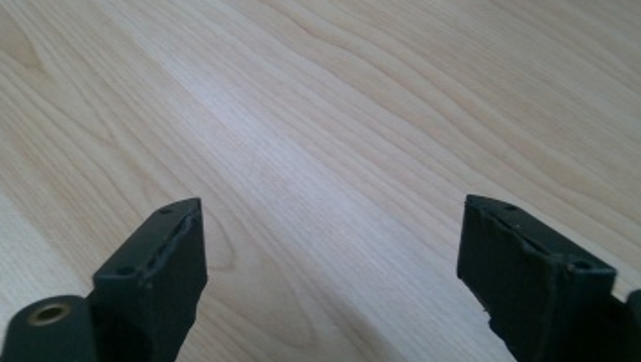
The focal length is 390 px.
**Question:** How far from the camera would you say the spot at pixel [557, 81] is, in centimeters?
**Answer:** In camera coordinates, the spot at pixel [557, 81] has a depth of 21.1 cm.

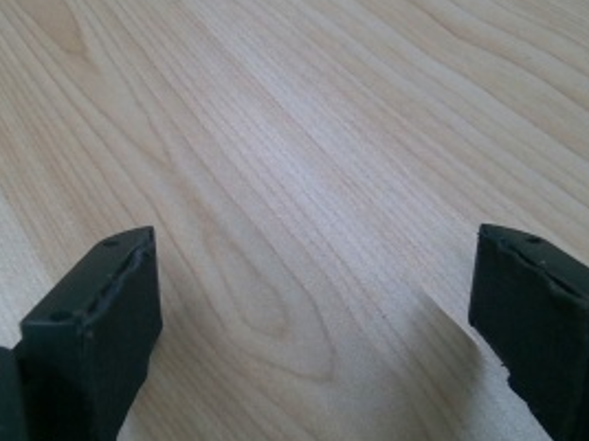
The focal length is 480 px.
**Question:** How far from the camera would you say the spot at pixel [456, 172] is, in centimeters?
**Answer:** In camera coordinates, the spot at pixel [456, 172] has a depth of 13.3 cm.

